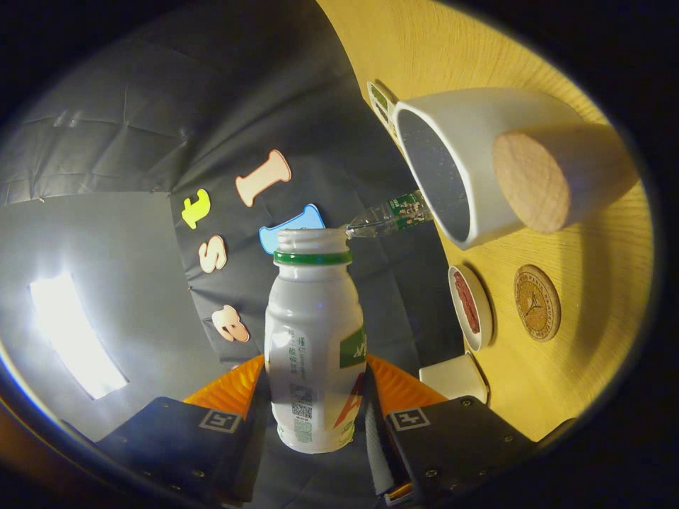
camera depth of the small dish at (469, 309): 15 inches
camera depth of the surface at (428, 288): 28 inches
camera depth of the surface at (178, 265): 54 inches
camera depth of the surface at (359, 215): 16 inches
